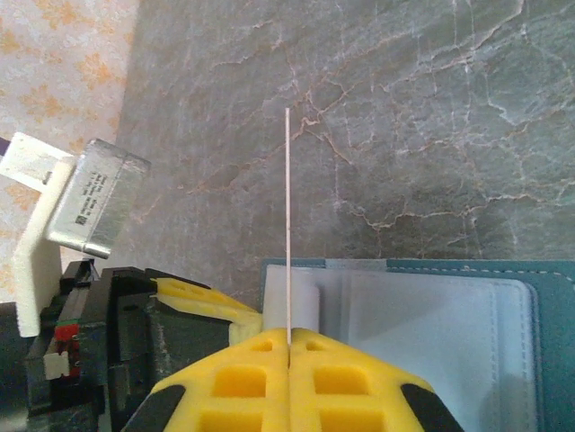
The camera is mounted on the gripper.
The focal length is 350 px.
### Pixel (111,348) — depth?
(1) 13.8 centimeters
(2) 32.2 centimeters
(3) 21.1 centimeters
1

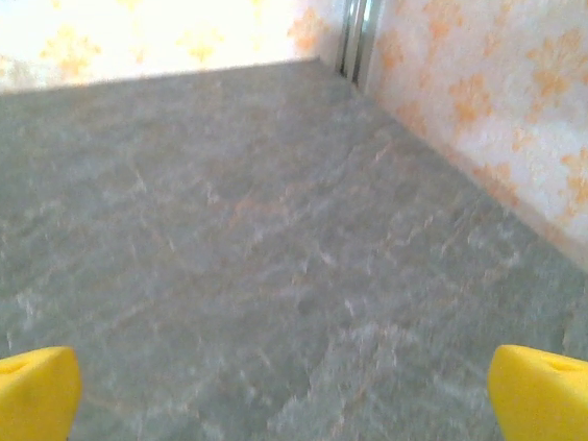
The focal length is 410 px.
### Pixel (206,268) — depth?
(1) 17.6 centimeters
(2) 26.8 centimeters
2

